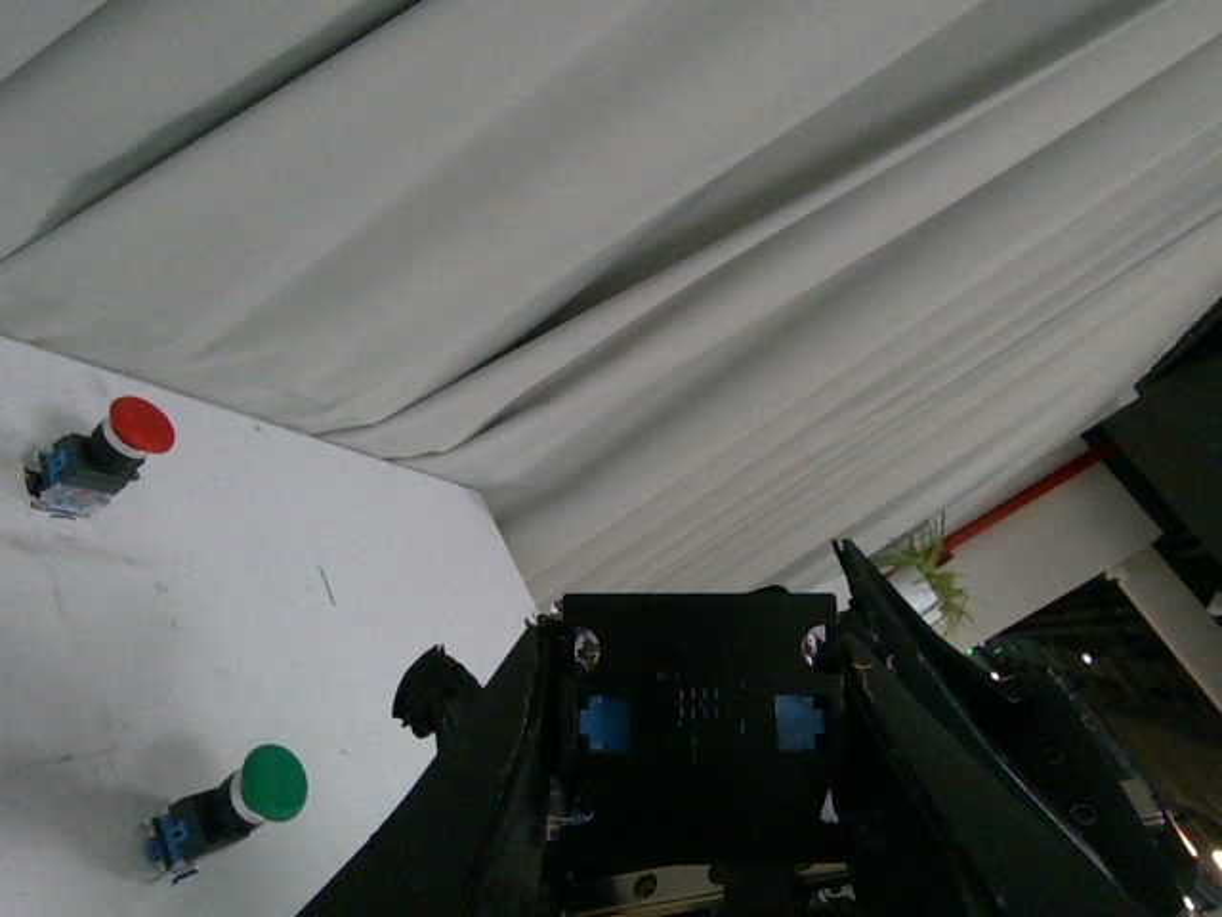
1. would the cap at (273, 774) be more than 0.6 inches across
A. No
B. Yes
B
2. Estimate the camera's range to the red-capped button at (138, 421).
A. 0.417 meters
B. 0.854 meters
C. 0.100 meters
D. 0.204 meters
A
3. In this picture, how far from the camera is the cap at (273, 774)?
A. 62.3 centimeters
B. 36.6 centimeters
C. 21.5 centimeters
B
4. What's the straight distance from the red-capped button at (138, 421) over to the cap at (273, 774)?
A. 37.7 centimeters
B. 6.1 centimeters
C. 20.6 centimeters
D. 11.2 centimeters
C
